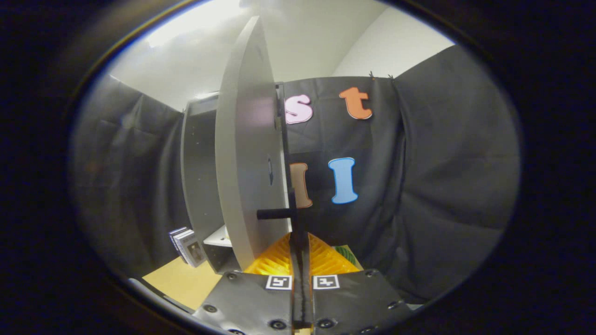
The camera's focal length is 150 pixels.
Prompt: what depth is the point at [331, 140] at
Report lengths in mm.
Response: 794 mm

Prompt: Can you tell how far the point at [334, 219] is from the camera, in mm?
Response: 833 mm

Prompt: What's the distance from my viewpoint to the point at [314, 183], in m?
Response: 0.821 m

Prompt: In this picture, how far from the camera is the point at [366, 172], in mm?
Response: 795 mm

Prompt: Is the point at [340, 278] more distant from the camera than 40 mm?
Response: Yes

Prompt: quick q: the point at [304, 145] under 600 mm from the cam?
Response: No

